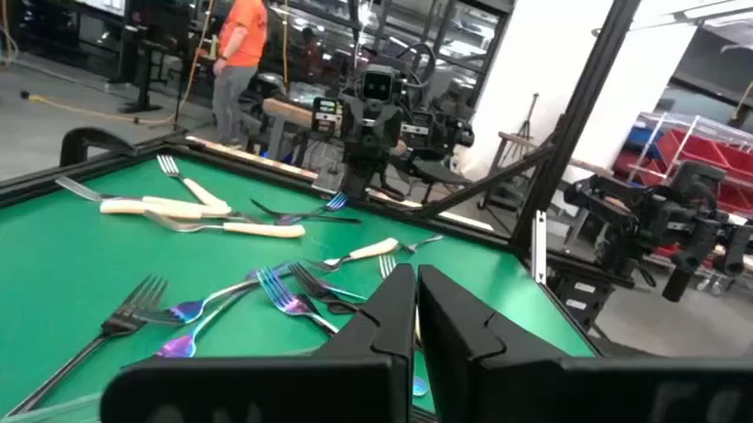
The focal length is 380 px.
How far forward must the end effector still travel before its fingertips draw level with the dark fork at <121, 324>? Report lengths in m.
0.153m

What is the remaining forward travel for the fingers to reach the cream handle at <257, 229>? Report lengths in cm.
38.1cm

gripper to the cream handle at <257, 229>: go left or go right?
left

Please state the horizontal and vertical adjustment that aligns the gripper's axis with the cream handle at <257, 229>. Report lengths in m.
0.179m left, 0.139m down

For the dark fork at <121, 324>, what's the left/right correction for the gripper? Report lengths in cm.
21.5cm left

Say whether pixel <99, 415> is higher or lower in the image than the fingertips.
lower

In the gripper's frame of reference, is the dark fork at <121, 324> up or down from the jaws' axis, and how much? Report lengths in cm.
12.8cm down

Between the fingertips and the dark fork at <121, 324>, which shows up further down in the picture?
the dark fork at <121, 324>

